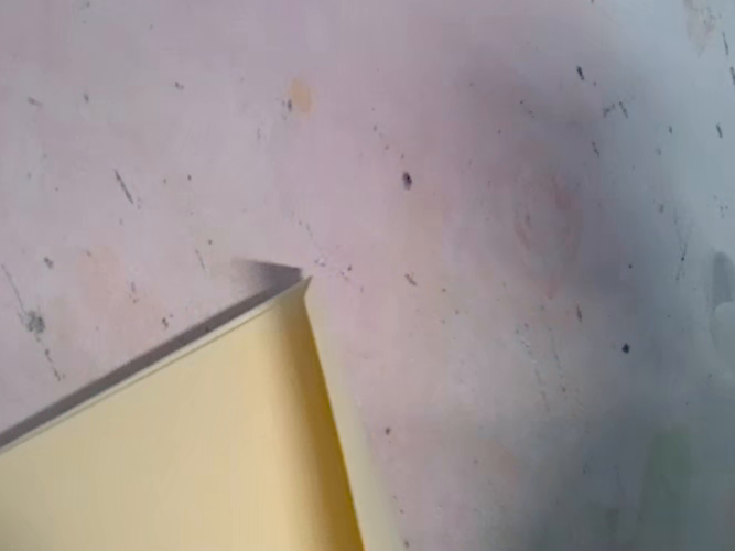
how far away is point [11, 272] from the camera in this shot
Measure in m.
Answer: I'd estimate 0.096 m.
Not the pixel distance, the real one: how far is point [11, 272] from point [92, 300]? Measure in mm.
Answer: Roughly 13 mm in a straight line.
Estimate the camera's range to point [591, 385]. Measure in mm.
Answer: It's about 223 mm away.
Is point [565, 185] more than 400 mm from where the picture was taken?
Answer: no
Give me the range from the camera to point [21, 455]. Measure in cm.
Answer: I'd say 9.0 cm.
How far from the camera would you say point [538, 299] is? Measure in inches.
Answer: Roughly 8.2 in from the viewpoint.
